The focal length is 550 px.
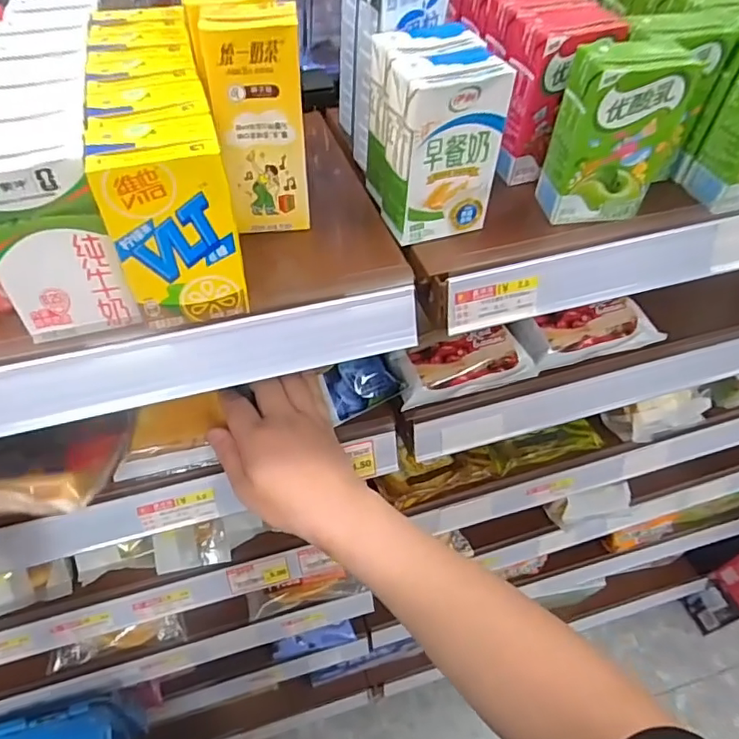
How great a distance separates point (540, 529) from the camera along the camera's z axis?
91.1 cm

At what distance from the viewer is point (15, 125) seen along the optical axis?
28.4 cm

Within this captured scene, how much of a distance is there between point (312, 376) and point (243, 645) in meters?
0.510

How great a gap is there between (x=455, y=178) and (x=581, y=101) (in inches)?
3.55

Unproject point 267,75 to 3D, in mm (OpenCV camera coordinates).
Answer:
(-61, -172, 331)

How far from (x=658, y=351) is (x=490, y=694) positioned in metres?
0.484

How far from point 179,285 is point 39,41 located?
0.199 meters

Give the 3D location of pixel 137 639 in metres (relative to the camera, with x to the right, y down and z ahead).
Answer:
(-0.323, 0.375, 0.733)

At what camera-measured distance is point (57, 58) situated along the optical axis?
0.340 metres

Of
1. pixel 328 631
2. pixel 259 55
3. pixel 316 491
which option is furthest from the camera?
pixel 328 631

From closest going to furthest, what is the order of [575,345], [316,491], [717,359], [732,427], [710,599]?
[316,491] < [575,345] < [717,359] < [732,427] < [710,599]

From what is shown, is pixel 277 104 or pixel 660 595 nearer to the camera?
pixel 277 104

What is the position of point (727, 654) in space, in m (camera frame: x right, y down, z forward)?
(0.966, 0.775, 1.520)

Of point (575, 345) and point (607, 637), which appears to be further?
point (607, 637)

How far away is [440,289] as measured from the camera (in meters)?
0.381

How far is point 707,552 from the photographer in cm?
146.3

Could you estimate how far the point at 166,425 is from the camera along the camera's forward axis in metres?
0.471

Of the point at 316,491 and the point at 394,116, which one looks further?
the point at 316,491

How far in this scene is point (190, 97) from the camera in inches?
12.13

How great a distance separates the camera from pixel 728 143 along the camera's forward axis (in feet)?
1.377

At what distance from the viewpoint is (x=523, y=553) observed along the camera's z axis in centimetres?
90.0

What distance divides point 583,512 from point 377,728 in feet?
2.906

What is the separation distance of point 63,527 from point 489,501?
479mm
